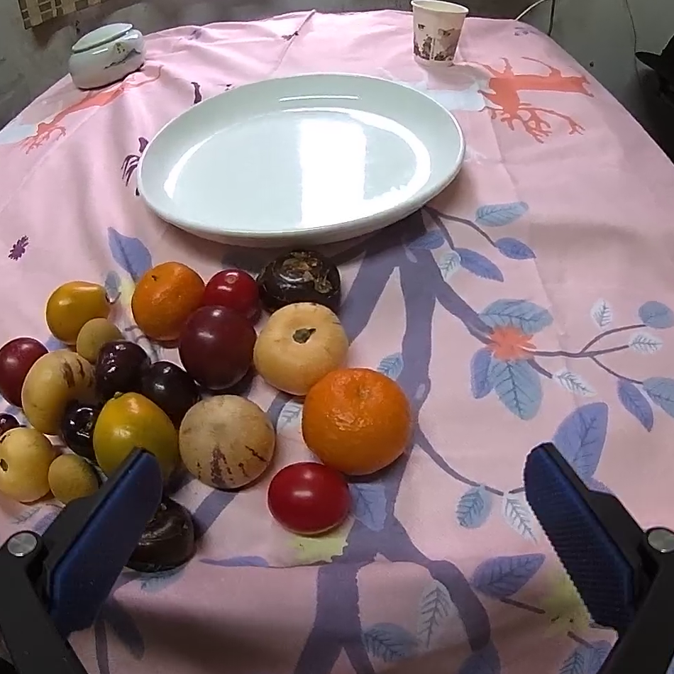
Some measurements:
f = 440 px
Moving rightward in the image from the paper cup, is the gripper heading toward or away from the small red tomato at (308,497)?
Away from
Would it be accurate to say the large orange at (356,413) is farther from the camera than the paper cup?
No
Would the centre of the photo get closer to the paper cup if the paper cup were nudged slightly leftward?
Yes
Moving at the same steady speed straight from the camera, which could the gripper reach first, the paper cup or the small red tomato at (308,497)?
The small red tomato
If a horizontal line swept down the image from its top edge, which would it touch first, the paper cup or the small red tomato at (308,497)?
The paper cup
